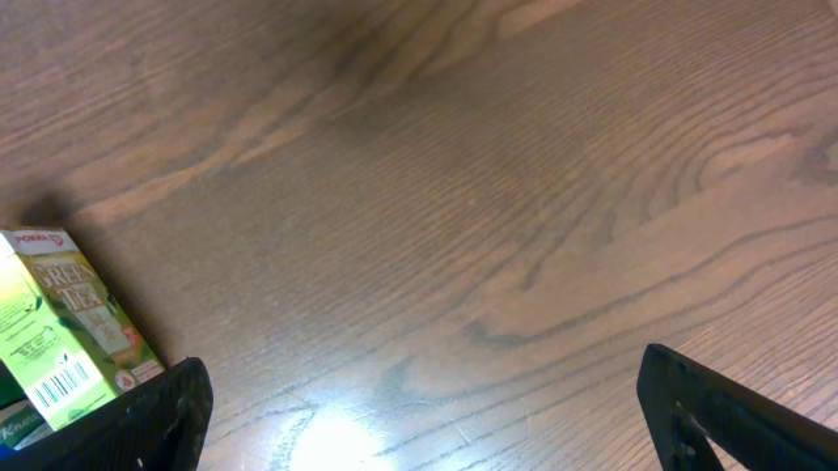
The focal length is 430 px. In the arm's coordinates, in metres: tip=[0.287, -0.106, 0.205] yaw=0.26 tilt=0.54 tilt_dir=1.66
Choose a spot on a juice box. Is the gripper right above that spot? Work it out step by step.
Juice box: at (76, 355)
Spot straight below the gripper: (386, 311)
Error right in the image ≈ -0.175 m
Error up in the image ≈ -0.020 m
Image right, in the arm's axes = (cos(yaw), sin(yaw)) = (cos(0.26), sin(0.26)) = (0.966, 0.257)
Image up, in the arm's axes = (-sin(yaw), cos(yaw)) = (-0.257, 0.966)
Move = error right * image right + error up * image up = -0.175 * (0.966, 0.257) + (-0.020) * (-0.257, 0.966) = (-0.164, -0.064) m
Goal = tip + move = (0.287, -0.106) + (-0.164, -0.064) = (0.123, -0.170) m
Length of the move = sqrt((-0.164)^2 + (-0.064)^2) = 0.176 m
Lined up (within 0.02 m)? 0.176 >= 0.02, so no
